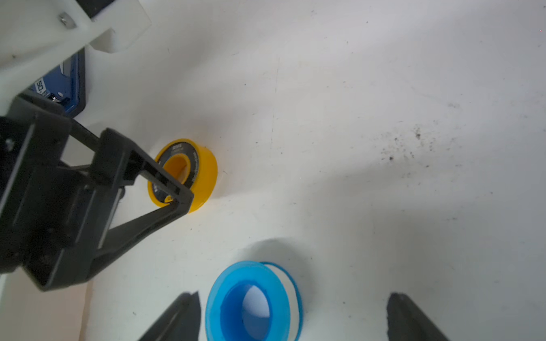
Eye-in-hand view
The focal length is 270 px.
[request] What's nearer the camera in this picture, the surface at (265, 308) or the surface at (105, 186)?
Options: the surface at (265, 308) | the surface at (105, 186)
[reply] the surface at (105, 186)
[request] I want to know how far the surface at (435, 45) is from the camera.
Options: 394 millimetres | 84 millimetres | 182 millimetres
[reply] 182 millimetres
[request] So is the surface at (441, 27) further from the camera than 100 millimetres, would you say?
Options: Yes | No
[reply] Yes
